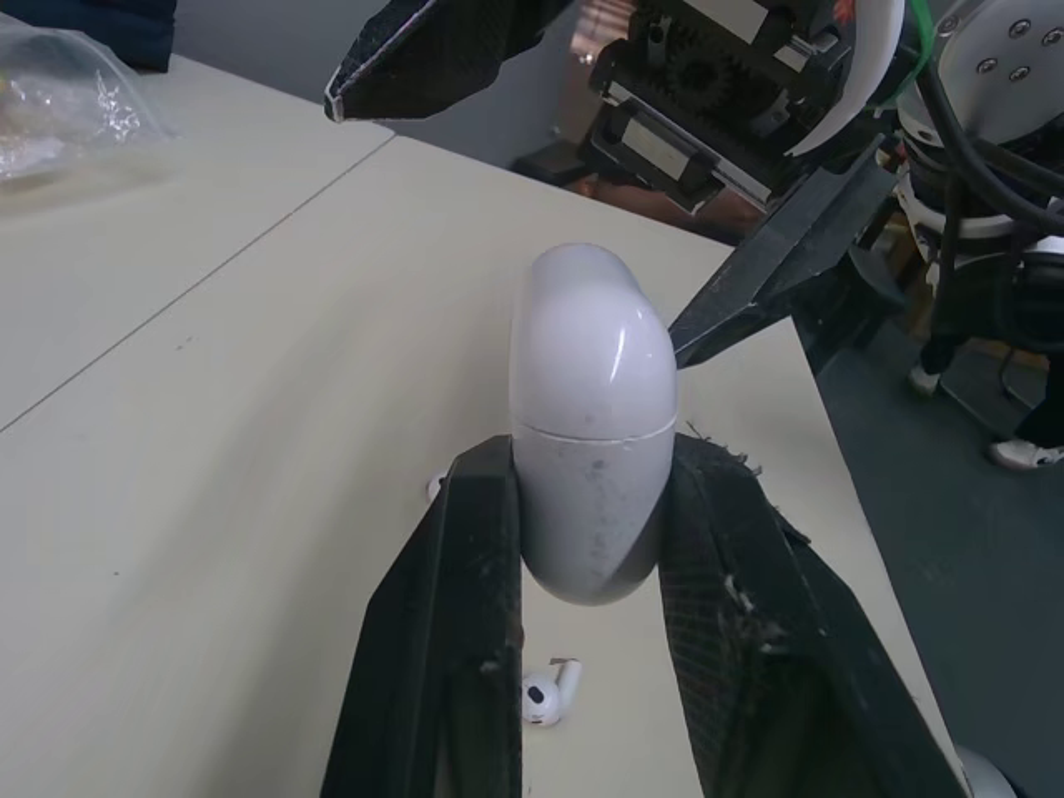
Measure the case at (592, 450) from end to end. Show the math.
Actual span ≈ 4.8 cm
Edges: (592, 246), (592, 604)
Apparent span = 604 - 246 = 358 px
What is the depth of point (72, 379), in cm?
26.7
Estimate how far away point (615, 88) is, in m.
0.15
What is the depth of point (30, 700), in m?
0.17
